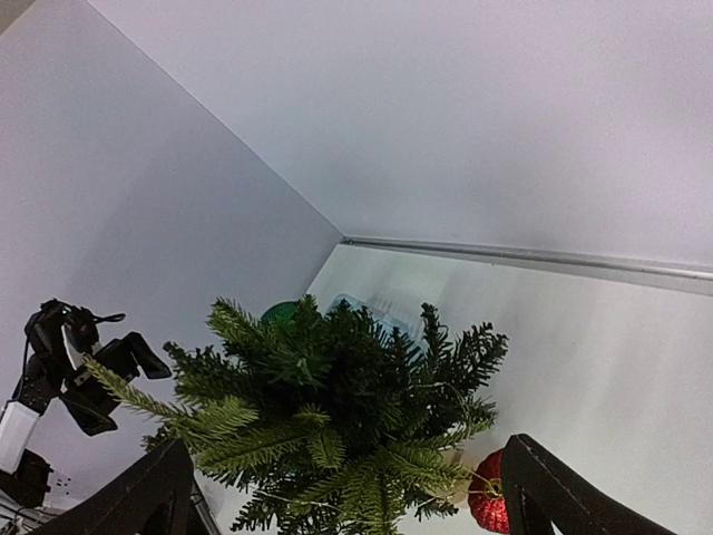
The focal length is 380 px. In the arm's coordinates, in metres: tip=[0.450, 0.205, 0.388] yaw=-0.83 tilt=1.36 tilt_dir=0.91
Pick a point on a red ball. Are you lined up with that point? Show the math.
Red ball: at (489, 505)
Spot straight below the gripper: (577, 525)
Gap right in the image ~ -0.008 m
Gap up in the image ~ 0.006 m
Image right, in the arm's axes = (cos(yaw), sin(yaw)) = (cos(-0.83), sin(-0.83)) = (0.675, -0.738)
Image up, in the arm's axes = (-sin(yaw), cos(yaw)) = (0.738, 0.675)
Move = gap right * image right + gap up * image up = -0.008 * (0.675, -0.738) + 0.006 * (0.738, 0.675) = (-0.001, 0.010) m
Target = tip + move = (0.450, 0.205) + (-0.001, 0.010) = (0.449, 0.215) m
Distance to move = sqrt((-0.001)**2 + 0.010**2) = 0.010 m
Lined up (within 0.02 m)? 0.010 < 0.02, so yes
